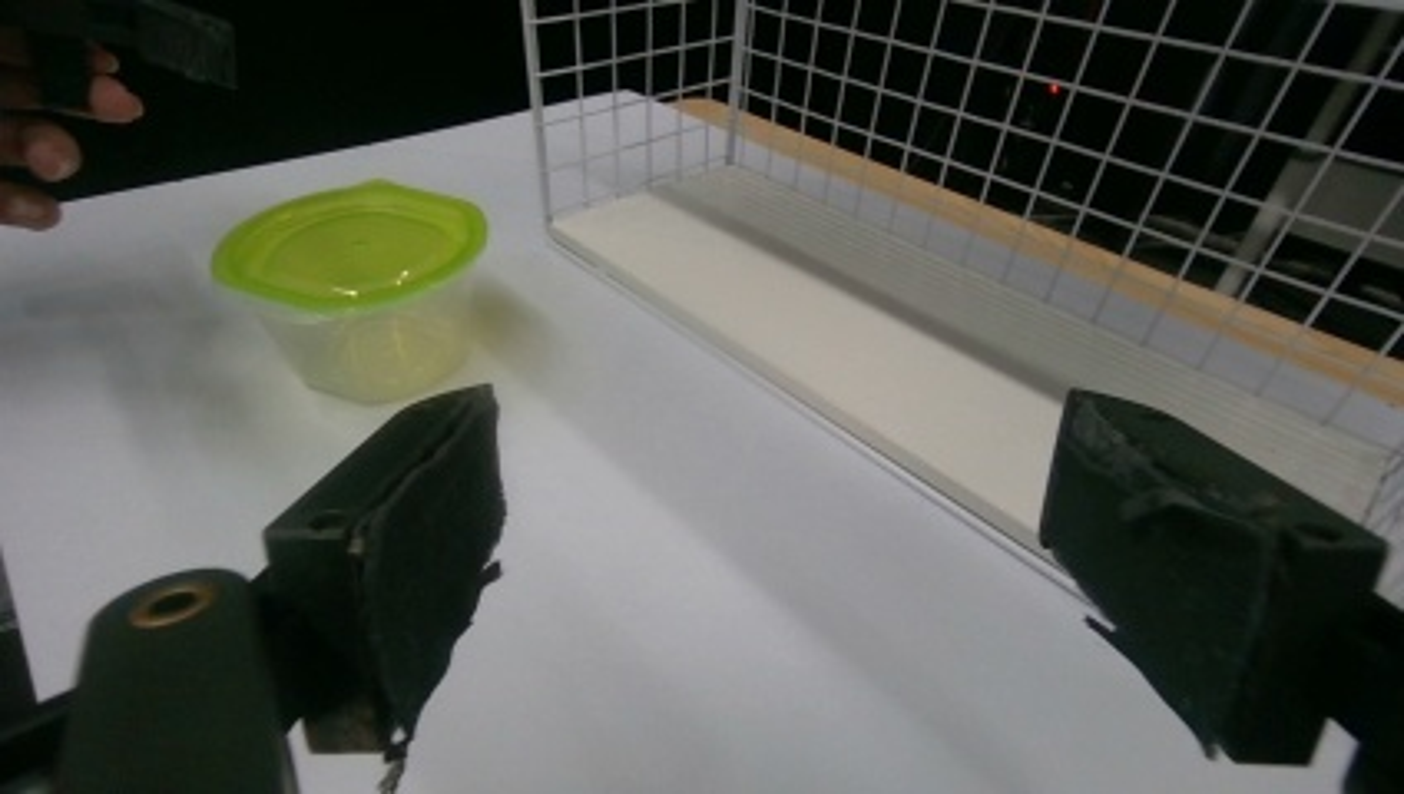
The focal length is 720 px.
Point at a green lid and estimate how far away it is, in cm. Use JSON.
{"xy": [352, 246], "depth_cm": 30.1}
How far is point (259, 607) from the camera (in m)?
0.064
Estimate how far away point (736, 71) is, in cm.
47.5
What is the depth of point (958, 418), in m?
0.304
